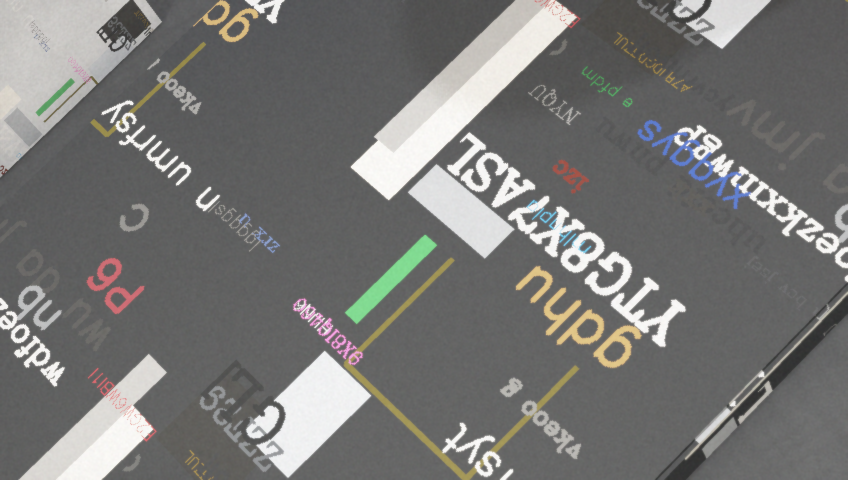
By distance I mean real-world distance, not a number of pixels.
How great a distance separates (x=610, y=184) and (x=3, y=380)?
14.2 cm

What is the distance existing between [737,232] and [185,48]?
0.474 ft

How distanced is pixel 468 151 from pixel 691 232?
55 mm

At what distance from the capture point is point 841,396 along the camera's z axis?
1.231ft

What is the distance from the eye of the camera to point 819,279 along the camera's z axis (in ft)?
1.24

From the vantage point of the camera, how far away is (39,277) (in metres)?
0.44

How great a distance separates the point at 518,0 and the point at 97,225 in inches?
4.29

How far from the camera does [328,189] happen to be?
42.3cm

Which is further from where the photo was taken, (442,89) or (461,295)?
(442,89)

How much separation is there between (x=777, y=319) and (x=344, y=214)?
99 mm

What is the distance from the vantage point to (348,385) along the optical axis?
0.40m

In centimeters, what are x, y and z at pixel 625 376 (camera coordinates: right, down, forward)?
(4.0, 2.7, 38.1)

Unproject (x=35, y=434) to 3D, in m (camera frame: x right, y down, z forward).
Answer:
(-0.085, 0.042, 0.417)

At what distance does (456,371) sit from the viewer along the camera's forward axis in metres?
0.39

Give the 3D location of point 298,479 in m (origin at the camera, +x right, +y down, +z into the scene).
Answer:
(-0.026, 0.049, 0.392)

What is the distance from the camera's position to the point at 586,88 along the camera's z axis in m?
0.41

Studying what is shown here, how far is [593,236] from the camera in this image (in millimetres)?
398

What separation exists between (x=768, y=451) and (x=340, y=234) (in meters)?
0.10

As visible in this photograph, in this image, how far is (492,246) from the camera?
40.4 centimetres
